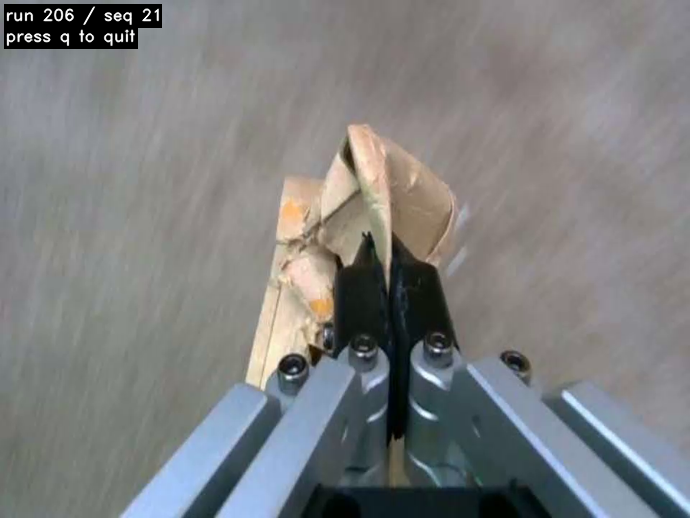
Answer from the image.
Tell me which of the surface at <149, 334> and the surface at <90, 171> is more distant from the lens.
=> the surface at <90, 171>
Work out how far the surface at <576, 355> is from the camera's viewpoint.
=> about 261 mm
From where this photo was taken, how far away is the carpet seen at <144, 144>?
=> about 300 mm
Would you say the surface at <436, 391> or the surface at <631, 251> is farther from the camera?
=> the surface at <631, 251>
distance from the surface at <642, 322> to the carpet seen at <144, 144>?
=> about 426 mm
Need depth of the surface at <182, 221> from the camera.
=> about 276 mm
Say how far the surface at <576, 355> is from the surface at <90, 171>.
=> about 398 mm
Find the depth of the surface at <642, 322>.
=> about 277 mm
